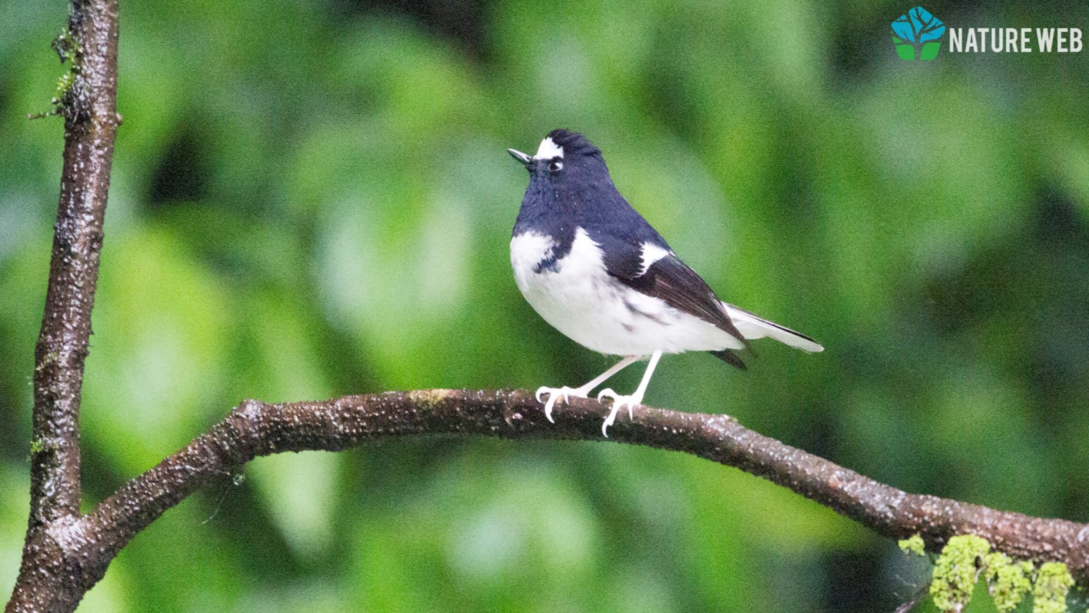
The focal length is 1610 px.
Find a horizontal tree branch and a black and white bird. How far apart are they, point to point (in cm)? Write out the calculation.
Horizontal tree branch: at (573, 420), depth ~ 51.4 cm
Black and white bird: at (614, 276), depth ~ 55.7 cm
Difference in the image plane ~ 4.9 cm
Depth difference = 55.7 - 51.4 = 4.3 cm
Total distance = sqrt(difference in the image plane**2 + depth difference**2) = sqrt(4.9**2 + 4.3**2) = 6.5 cm
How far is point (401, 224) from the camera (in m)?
0.721
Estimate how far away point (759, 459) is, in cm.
48.3
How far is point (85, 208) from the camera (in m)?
0.513
